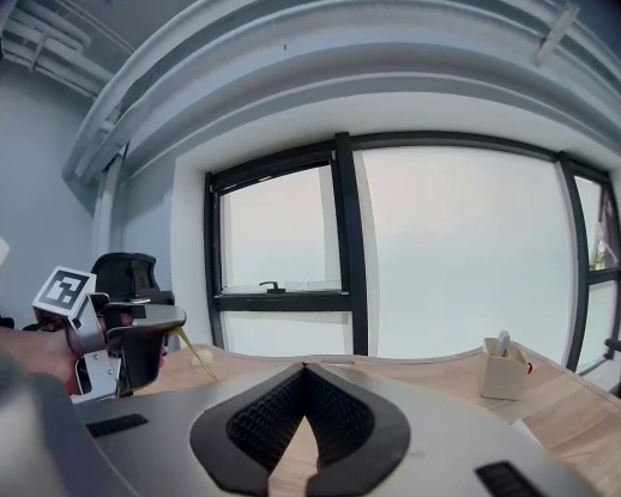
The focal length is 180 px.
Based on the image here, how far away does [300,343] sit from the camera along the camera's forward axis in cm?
90.7

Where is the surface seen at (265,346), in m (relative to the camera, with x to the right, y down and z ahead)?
(-0.268, 0.574, 0.954)

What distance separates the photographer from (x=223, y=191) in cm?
107.6

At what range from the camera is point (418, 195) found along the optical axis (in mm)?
844

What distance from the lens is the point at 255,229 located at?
1.053 meters

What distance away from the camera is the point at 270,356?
0.942 m

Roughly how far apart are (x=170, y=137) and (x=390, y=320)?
1708mm

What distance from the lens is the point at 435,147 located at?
837mm

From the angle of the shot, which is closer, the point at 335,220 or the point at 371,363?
the point at 371,363

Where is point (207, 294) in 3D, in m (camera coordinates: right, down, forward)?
(-0.619, 0.263, 0.982)

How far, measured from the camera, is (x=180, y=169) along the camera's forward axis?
886mm

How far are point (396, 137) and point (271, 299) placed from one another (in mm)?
1099

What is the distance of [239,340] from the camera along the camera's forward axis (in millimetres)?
1000

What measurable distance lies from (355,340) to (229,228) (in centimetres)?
97.8

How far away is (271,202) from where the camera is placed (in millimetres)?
1040

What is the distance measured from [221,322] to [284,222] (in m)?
0.732

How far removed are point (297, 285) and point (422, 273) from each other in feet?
2.122

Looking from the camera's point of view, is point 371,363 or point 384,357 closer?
point 371,363

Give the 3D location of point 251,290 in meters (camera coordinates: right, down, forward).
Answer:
(-0.351, 0.243, 1.017)

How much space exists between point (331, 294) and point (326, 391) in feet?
2.619

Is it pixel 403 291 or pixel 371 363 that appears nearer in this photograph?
pixel 371 363
